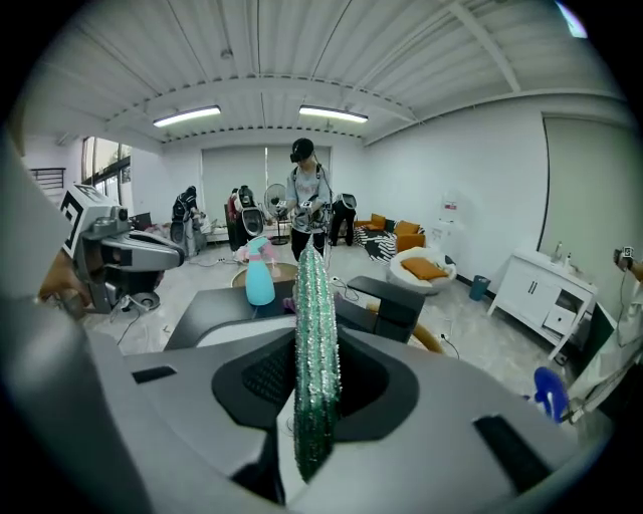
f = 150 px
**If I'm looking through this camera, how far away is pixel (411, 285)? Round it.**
It's 1.6 m away.

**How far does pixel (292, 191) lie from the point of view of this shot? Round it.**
I'd say 1.4 m.

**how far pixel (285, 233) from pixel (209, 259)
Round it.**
I'd say 2.1 m.

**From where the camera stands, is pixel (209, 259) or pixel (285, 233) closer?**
The closer one is pixel (209, 259).

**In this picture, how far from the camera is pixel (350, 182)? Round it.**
About 4.1 m.

